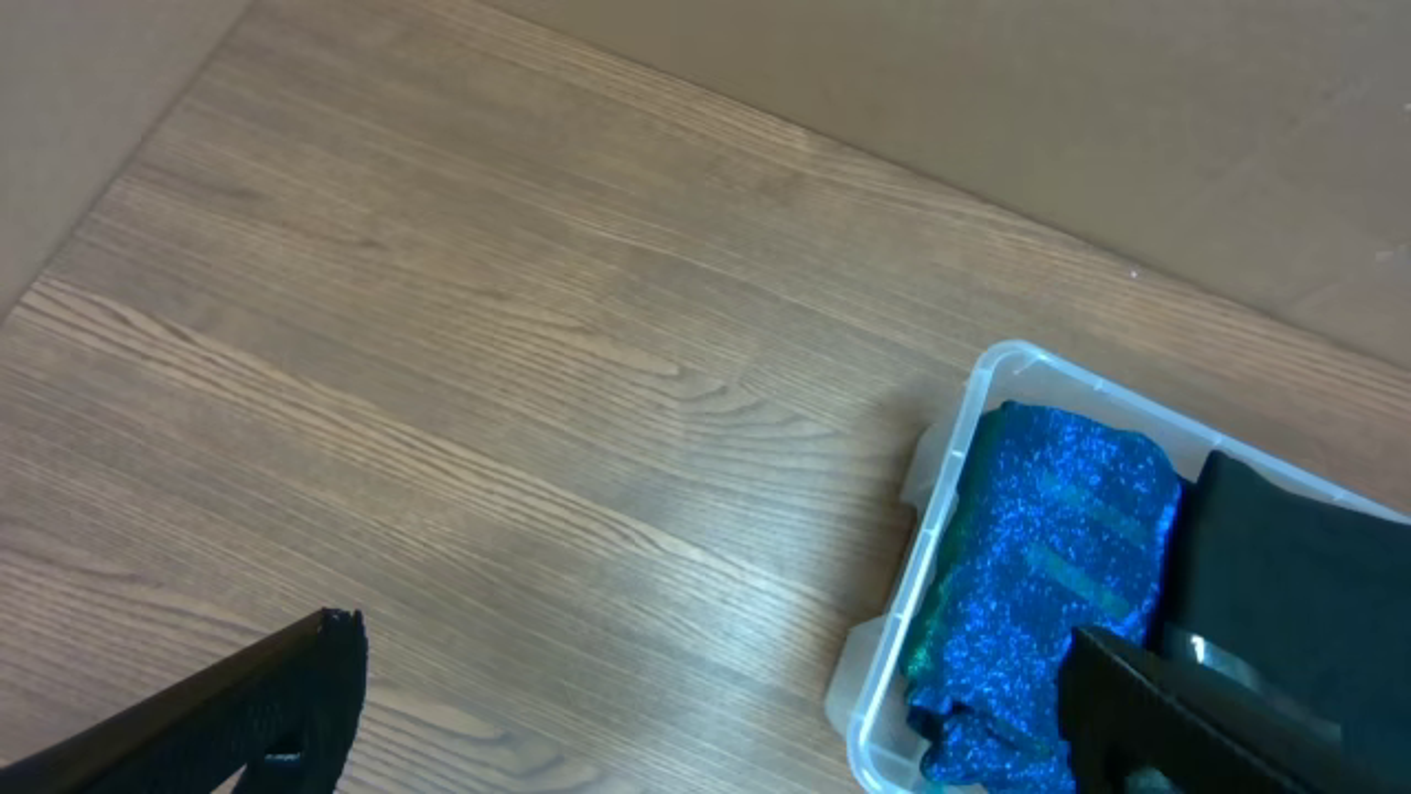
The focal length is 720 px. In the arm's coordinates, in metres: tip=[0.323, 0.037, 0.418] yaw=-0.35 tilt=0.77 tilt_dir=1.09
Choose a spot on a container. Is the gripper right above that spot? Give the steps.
Container: pixel (929, 534)
Going straight down, the gripper lands at: (627, 633)
Offset right in the picture ≈ 0.166 m
Offset up in the picture ≈ 0.055 m
Picture right, in the arm's axes = (cos(yaw), sin(yaw)) = (cos(-0.35), sin(-0.35)) = (0.939, -0.343)
Picture up, in the arm's axes = (-sin(yaw), cos(yaw)) = (0.343, 0.939)
Move = offset right × picture right + offset up × picture up = 0.166 × (0.939, -0.343) + 0.055 × (0.343, 0.939) = (0.175, -0.005) m
Target = tip + move = (0.323, 0.037) + (0.175, -0.005) = (0.498, 0.032) m
Length of the move = √(0.175² + (-0.005)²) = 0.175 m
Lined up (within 0.02 m)? 0.175 ≥ 0.02, so no
